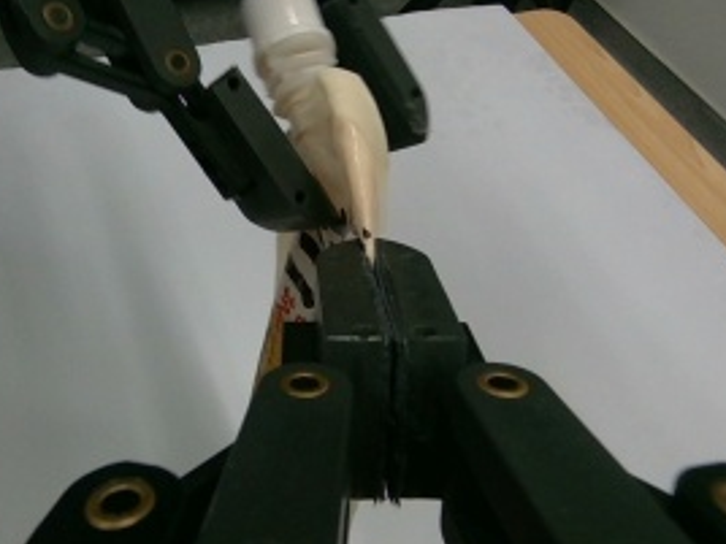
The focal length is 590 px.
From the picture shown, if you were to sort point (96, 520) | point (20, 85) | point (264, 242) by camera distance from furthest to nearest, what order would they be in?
point (20, 85) > point (264, 242) > point (96, 520)

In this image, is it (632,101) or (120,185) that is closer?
(120,185)

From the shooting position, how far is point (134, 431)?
271mm

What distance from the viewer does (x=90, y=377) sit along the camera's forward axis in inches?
11.07

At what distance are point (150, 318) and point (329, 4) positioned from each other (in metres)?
0.214

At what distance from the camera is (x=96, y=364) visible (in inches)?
11.22

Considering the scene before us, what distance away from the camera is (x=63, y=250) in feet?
1.037

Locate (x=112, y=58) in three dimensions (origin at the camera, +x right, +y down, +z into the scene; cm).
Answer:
(-4.8, -4.1, 10.9)

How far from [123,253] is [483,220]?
0.731 feet

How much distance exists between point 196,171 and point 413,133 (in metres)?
0.250

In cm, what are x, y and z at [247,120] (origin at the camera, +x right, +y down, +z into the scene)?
(-2.4, -3.2, 12.0)

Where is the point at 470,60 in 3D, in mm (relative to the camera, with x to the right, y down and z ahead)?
(86, -171, 478)

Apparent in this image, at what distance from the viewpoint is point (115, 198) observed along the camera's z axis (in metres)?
0.342

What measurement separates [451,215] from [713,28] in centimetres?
132.8

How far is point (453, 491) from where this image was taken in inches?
2.96

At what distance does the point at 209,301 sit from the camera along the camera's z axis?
0.317 metres

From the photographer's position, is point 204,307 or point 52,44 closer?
point 52,44

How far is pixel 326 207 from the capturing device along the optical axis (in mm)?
123

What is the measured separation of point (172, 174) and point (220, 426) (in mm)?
165

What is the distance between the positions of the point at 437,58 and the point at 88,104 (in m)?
0.269

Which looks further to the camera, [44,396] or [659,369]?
[659,369]

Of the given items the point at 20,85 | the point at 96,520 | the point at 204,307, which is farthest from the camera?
the point at 20,85

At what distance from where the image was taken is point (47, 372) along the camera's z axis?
0.278 m
